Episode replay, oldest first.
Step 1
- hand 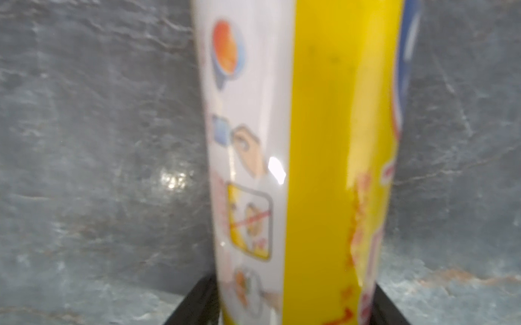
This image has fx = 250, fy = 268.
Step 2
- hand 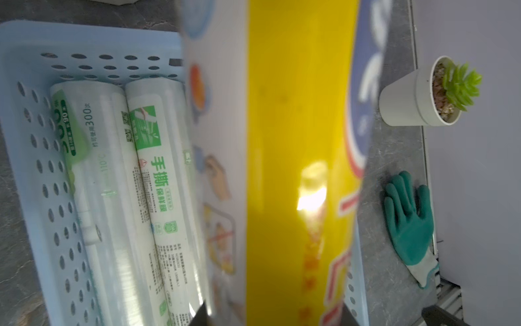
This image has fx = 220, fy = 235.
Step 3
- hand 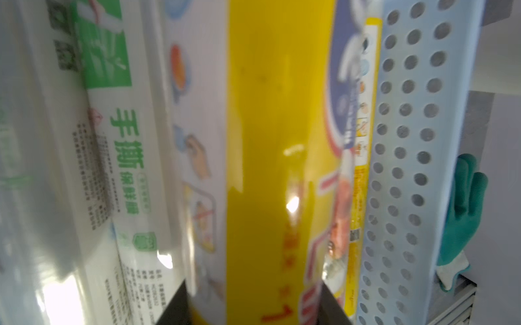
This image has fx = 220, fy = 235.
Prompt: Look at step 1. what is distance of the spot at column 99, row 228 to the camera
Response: Roughly 3.7 inches from the viewpoint.

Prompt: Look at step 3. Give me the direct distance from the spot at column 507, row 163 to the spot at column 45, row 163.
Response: About 22.7 inches.

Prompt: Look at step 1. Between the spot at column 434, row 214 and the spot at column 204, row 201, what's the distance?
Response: Roughly 3.2 inches.

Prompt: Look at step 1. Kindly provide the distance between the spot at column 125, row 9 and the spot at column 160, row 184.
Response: Somewhere around 1.9 inches.

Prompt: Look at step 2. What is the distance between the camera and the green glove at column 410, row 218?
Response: Maybe 14.8 inches.

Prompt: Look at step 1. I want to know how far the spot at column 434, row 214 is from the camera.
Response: Around 3.5 inches.

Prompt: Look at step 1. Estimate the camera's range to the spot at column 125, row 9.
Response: Roughly 2.7 inches.

